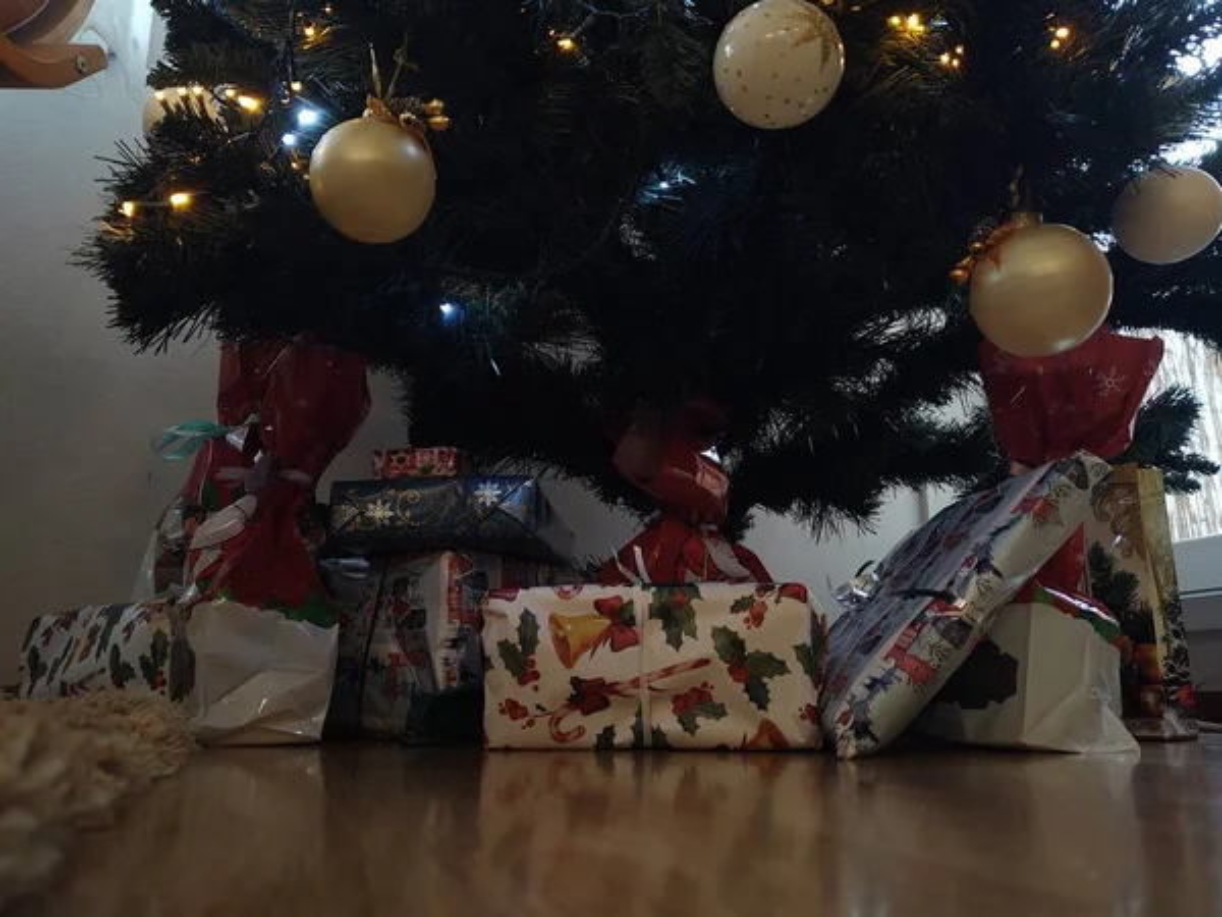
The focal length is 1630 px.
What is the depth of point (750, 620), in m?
1.40
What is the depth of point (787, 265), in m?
1.45
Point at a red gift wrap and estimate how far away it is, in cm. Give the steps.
Position in the image: (282, 486)
Edges: (243, 604), (326, 349)
Size in pixels = √((326 - 243)² + (604 - 349)²) = 268 px
Physical size ≈ 26.5 cm
Depth = focal length × physical size / size in pixels = 1630 × 26.5 / 268 = 161.2 cm
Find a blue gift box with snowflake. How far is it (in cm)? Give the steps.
Position in the image: (449, 516)
Edges: (330, 510), (563, 522)
Size in pixels = √((563 - 330)² + (522 - 510)²) = 233 px
Physical size ≈ 22.3 cm
Depth = focal length × physical size / size in pixels = 1630 × 22.3 / 233 = 156.0 cm
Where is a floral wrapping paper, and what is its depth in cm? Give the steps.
Position in the image: (654, 669)
Edges: (487, 669), (821, 665)
Size in pixels = √((821 - 487)² + (669 - 665)²) = 334 px
Physical size ≈ 28.9 cm
Depth = focal length × physical size / size in pixels = 1630 × 28.9 / 334 = 141.0 cm
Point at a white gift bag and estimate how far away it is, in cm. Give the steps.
Position in the image: (1039, 681)
Edges: (921, 726), (1125, 642)
Size in pixels = √((1125 - 921)² + (726 - 642)²) = 221 px
Physical size ≈ 19.0 cm
Depth = focal length × physical size / size in pixels = 1630 × 19.0 / 221 = 140.1 cm
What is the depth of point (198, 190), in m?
1.46
